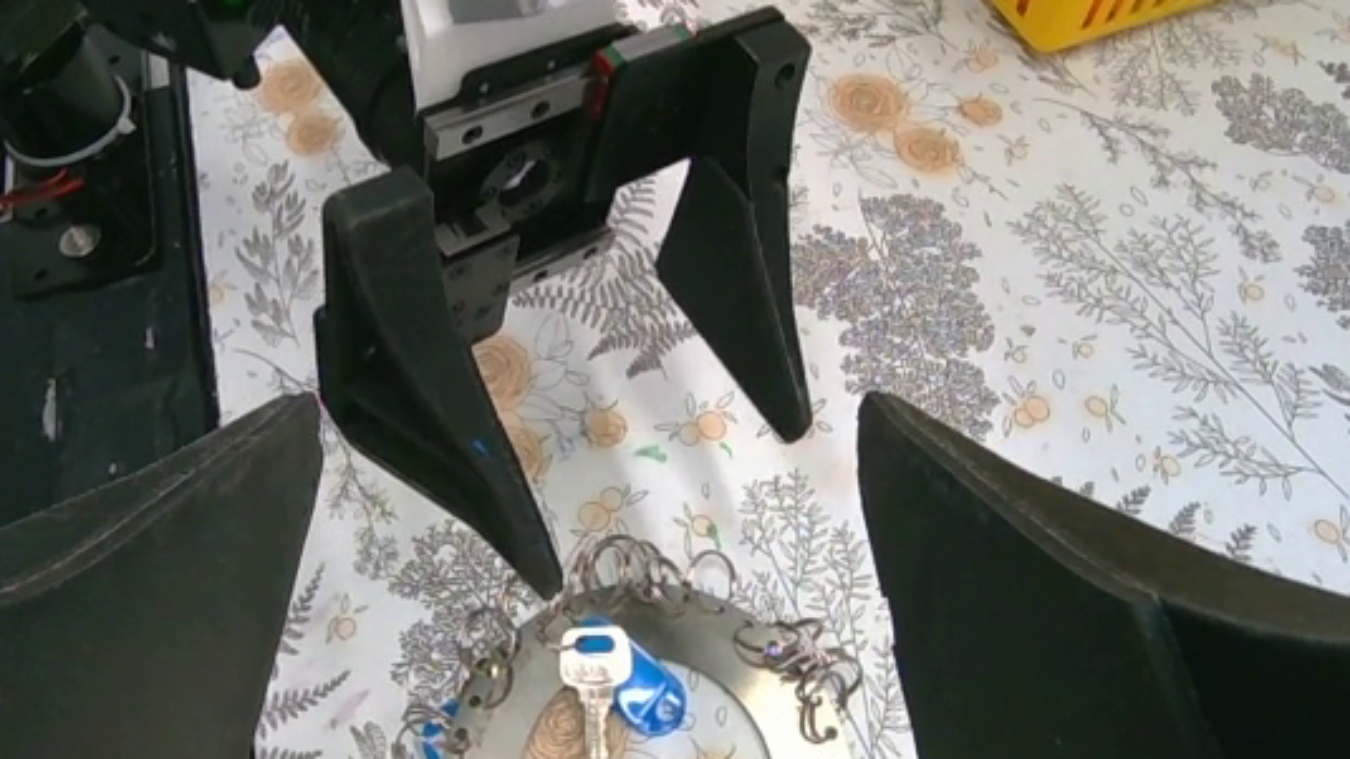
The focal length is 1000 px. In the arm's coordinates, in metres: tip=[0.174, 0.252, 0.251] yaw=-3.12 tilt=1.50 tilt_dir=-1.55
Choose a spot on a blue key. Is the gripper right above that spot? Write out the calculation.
Blue key: pixel (652, 699)
Going straight down, the gripper lands at: (634, 745)
Offset right in the image ≈ 0.007 m
Offset up in the image ≈ 0.014 m
Image right, in the arm's axes = (cos(yaw), sin(yaw)) = (cos(-3.12), sin(-3.12)) = (-1.000, -0.022)
Image up, in the arm's axes = (-sin(yaw), cos(yaw)) = (0.022, -1.000)
Move = offset right · image right + offset up · image up = 0.007 · (-1.000, -0.022) + 0.014 · (0.022, -1.000) = (-0.007, -0.014) m
Target = tip + move = (0.174, 0.252) + (-0.007, -0.014) = (0.167, 0.238) m
Length of the move = √((-0.007)² + (-0.014)²) = 0.016 m
Lined up (within 0.02 m)? 0.016 < 0.02, so yes
